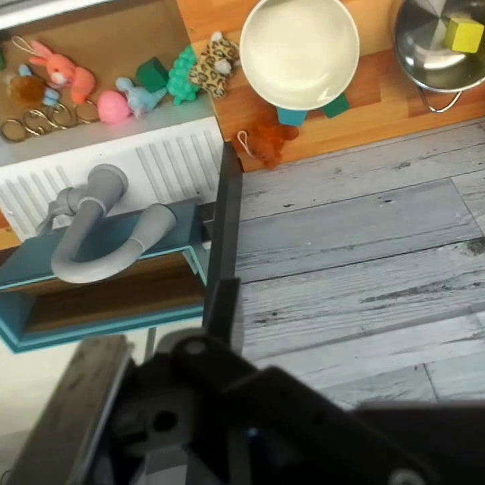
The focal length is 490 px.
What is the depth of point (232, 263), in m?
0.485
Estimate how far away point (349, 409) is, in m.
0.334
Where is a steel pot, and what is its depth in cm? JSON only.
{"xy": [456, 74], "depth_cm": 55.2}
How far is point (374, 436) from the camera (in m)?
0.076
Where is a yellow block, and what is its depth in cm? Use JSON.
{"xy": [463, 34], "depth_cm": 53.1}
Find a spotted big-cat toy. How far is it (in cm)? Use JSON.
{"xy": [213, 65], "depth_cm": 53.8}
